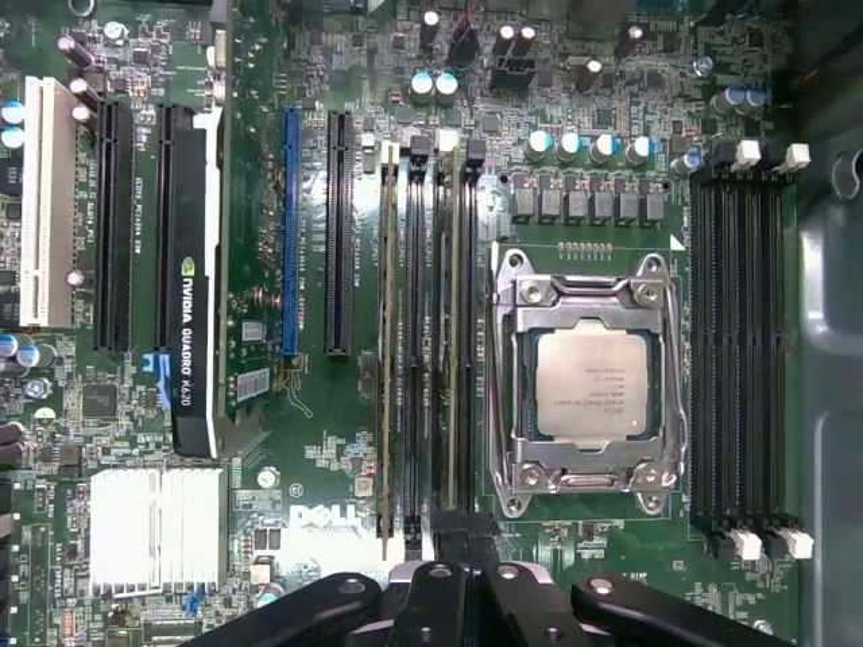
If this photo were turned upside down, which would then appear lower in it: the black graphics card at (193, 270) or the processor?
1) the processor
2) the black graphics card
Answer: 2
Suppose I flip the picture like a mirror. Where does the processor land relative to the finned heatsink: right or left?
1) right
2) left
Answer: 2
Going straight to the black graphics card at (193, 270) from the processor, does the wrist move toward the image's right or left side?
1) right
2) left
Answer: 2
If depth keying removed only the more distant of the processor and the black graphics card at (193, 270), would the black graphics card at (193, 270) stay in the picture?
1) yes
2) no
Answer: 1
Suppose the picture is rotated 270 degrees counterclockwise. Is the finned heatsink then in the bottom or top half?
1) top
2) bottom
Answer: 1
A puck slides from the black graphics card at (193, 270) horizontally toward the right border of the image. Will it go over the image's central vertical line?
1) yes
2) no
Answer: 1
